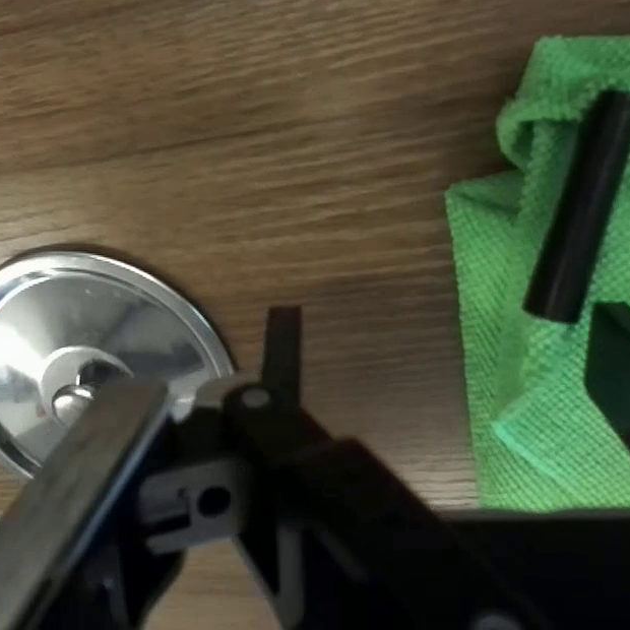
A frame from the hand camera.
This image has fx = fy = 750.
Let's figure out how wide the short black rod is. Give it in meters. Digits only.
0.012
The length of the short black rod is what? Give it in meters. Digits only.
0.054
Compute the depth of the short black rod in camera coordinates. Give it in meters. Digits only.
0.170
